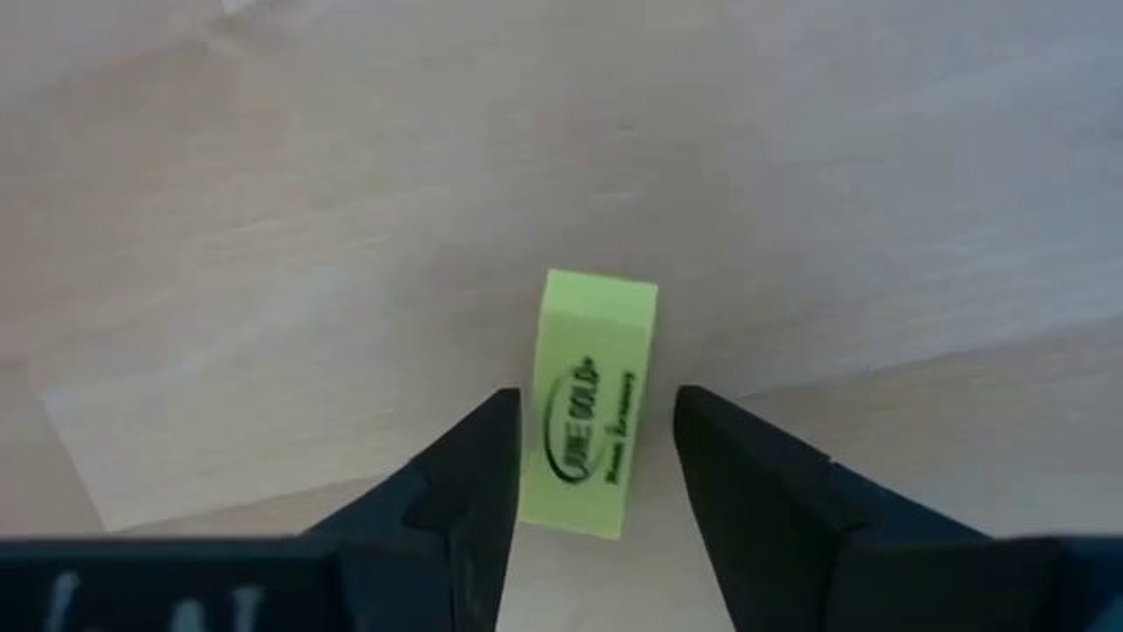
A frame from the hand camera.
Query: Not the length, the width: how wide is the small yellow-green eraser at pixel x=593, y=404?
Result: I'd say 1.9 centimeters.
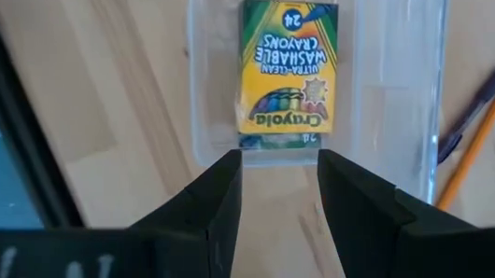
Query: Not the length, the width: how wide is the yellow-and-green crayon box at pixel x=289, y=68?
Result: I'd say 7.3 centimeters.
